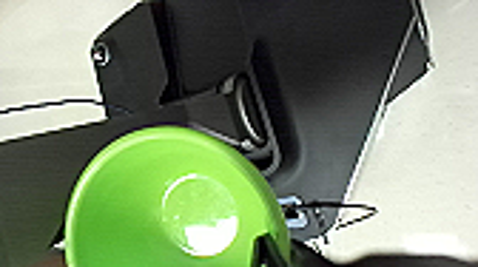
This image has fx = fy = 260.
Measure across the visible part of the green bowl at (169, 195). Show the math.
Physical size ~ 11.8 cm
Opposite edges: (72, 195), (274, 195)
Apparent size = 274 - 72 = 202 px
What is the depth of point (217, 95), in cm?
36.6
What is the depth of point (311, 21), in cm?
38.6
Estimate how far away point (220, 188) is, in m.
0.170
